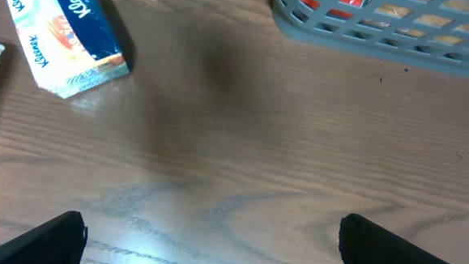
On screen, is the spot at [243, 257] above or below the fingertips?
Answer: The spot at [243, 257] appears below the fingertips in the picture.
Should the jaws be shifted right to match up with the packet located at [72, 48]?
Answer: no
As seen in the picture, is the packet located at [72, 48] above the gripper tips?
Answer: Yes.
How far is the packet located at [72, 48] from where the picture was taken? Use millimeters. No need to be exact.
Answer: About 222 mm from the camera.
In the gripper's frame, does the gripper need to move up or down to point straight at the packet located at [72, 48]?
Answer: You'd move up.
